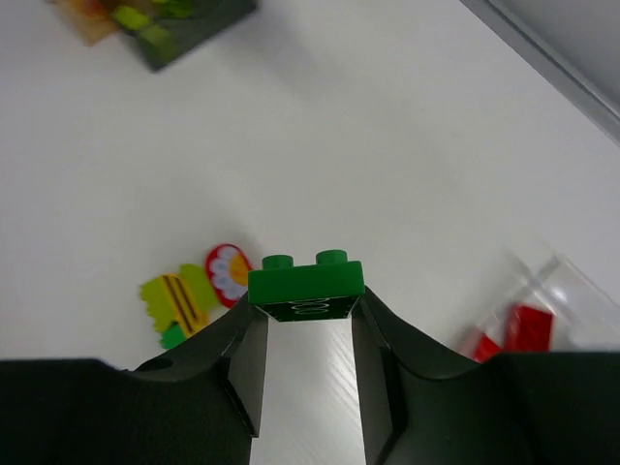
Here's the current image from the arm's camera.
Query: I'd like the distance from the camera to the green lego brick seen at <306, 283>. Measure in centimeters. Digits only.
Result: 11.3
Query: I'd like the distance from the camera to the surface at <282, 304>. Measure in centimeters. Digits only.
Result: 11.8
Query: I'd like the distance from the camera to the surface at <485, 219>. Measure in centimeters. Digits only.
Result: 39.8
